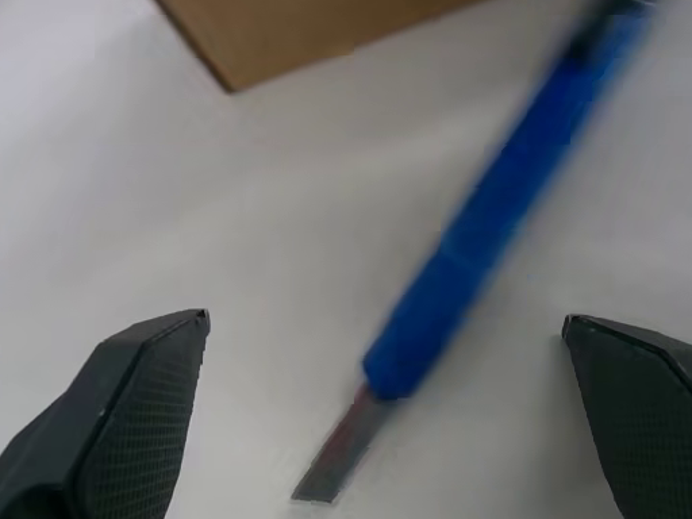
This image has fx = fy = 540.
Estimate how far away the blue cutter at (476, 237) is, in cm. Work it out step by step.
Physical size ≈ 1.2 cm
Opposite edges: (452, 222), (502, 254)
Apparent size = sqrt((502 - 452)^2 + (254 - 222)^2) = 59 px
Distance = focal length * physical size / apparent size = 540 * 1.2 / 59 = 11.0 cm
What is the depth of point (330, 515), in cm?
9.7
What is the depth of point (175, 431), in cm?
8.5
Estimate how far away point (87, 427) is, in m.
0.06
